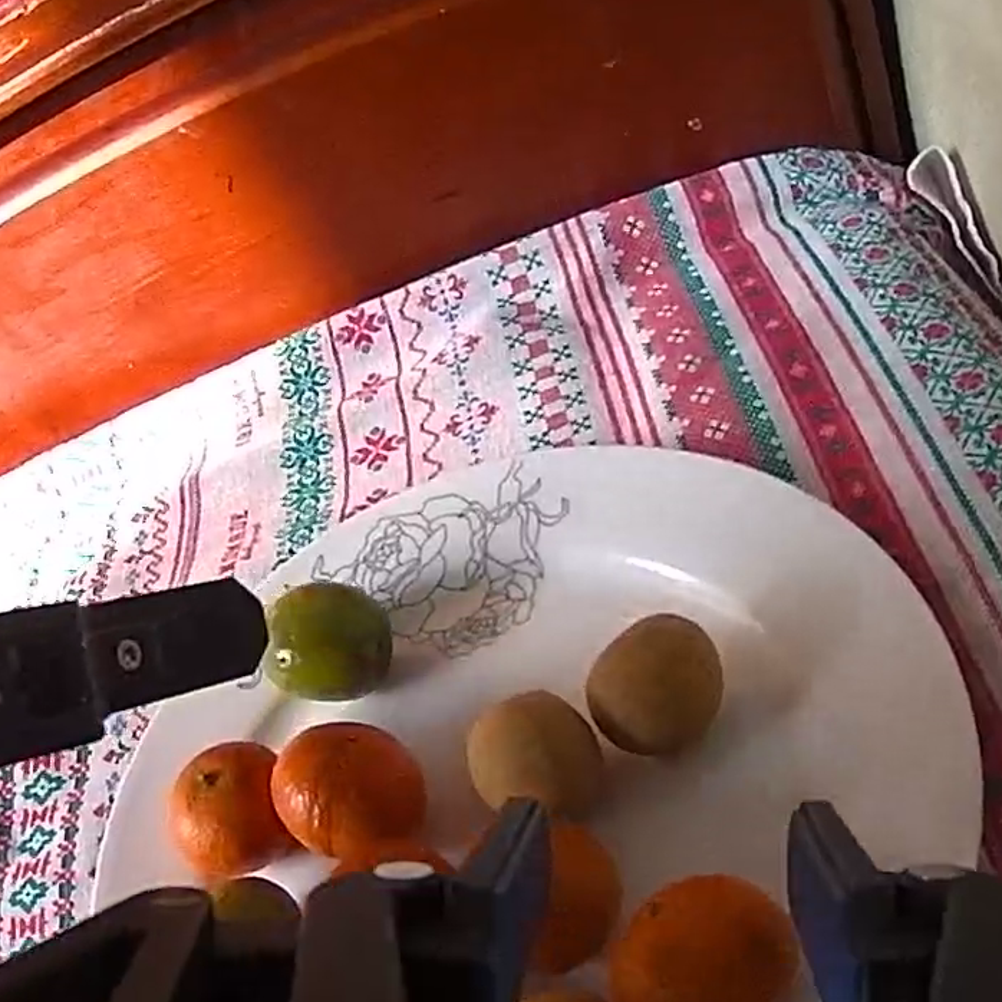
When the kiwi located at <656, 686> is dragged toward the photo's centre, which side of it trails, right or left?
right
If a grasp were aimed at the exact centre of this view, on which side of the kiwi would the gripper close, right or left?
left
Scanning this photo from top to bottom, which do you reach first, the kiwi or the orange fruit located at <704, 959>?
the kiwi
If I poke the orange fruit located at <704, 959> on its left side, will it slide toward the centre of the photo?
no
